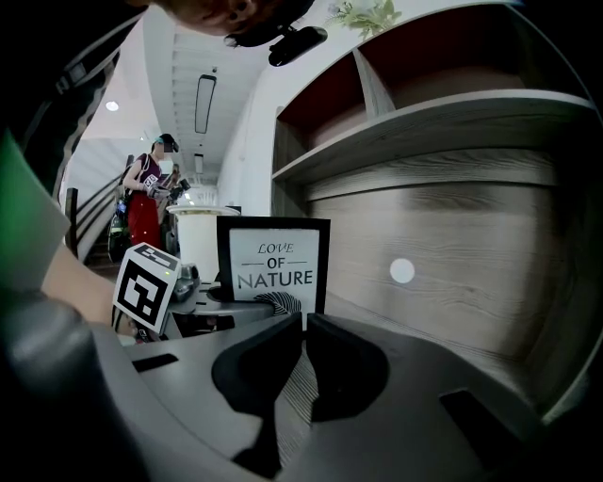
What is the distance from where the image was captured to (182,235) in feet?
2.522

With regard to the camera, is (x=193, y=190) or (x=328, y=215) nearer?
(x=328, y=215)

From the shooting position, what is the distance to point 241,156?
4.279ft

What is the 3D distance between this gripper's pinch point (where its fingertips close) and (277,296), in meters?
0.090

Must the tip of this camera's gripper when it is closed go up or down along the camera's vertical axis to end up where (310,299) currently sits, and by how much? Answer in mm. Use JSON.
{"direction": "down", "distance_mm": 33}

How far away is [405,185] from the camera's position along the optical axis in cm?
23.7

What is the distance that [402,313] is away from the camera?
0.246m

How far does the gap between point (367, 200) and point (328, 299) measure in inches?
12.05

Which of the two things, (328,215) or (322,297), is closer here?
(322,297)

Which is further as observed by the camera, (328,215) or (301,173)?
(328,215)

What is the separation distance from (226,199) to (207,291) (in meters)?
2.213

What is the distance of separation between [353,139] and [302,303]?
0.894 feet

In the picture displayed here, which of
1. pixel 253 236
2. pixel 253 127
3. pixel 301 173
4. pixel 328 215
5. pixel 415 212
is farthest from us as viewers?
pixel 253 127

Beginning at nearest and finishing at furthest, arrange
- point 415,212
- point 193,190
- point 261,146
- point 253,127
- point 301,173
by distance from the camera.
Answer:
1. point 415,212
2. point 301,173
3. point 261,146
4. point 253,127
5. point 193,190

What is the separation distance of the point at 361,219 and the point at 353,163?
131 millimetres

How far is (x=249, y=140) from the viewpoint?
1.111m

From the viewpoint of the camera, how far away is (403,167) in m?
0.227

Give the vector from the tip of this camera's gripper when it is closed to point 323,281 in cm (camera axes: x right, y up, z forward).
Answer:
(3.6, -0.5, 10.1)

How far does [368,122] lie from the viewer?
157mm

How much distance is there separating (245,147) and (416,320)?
1688 millimetres

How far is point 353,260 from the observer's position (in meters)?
0.346

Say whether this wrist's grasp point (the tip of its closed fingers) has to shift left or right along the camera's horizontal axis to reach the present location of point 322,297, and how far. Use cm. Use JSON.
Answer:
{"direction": "right", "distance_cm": 3.6}

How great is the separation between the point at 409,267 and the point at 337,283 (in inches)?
7.78

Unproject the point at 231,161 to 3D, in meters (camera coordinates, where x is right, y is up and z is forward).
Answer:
(-1.067, 1.195, 1.795)

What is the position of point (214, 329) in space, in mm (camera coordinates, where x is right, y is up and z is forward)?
(-104, -101, 135)

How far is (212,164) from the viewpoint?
287.5 cm

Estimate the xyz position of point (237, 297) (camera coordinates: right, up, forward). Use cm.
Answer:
(-8.8, -7.3, 17.2)
